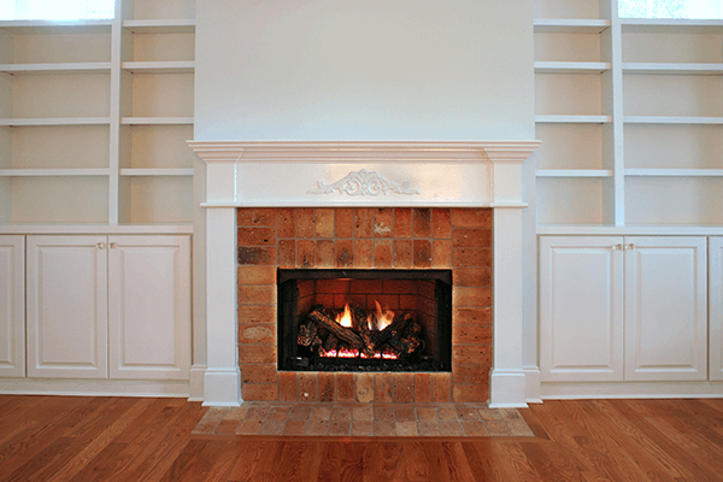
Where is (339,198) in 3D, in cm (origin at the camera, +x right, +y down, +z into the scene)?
(-11, -22, 233)

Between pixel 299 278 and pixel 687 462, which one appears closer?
pixel 687 462

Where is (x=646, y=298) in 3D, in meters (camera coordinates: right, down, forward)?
(1.52, 0.30, 2.41)

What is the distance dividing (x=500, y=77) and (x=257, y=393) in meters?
2.09

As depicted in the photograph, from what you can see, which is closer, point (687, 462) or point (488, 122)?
point (687, 462)

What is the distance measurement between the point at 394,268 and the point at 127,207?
165cm

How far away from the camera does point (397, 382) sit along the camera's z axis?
2.35 meters

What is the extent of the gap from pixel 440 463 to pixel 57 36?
3.21 metres

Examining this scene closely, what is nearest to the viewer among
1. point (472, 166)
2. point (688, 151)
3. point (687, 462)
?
point (687, 462)

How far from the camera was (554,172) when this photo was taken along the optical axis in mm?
2537

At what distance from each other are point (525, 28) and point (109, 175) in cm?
245

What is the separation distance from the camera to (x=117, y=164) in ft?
8.48

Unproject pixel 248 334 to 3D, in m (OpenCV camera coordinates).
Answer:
(-0.59, 0.49, 2.38)

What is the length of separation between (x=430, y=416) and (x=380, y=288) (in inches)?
28.7

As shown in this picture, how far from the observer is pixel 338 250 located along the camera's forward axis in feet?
7.73

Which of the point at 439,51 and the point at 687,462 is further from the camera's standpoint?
the point at 439,51

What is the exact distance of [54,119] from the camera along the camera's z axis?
260 centimetres

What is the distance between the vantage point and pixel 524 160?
2.36 meters

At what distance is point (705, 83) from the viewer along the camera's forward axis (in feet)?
8.96

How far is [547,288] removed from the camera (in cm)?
240

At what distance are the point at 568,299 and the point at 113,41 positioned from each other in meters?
2.91

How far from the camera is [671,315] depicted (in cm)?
241

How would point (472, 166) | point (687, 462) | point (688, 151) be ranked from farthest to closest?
1. point (688, 151)
2. point (472, 166)
3. point (687, 462)
